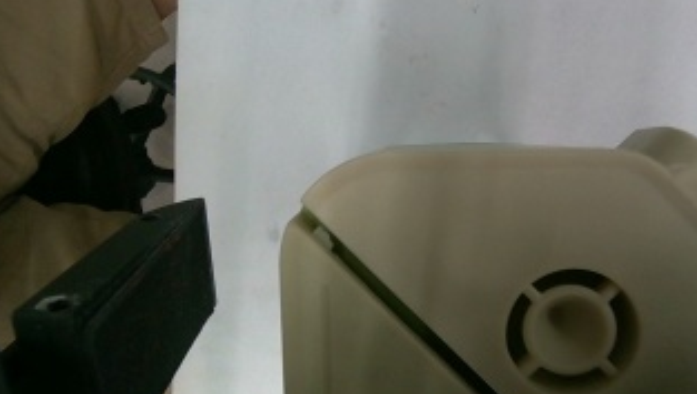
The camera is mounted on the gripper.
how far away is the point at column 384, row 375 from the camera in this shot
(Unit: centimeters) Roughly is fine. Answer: 6 centimeters
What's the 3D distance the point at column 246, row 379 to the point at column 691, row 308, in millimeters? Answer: 173 millimeters
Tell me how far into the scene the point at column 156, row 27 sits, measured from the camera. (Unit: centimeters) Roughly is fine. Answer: 42 centimeters
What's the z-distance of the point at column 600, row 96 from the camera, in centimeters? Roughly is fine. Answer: 17 centimeters
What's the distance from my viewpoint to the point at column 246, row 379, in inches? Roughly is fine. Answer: 8 inches
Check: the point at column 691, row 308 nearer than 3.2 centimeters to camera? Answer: no
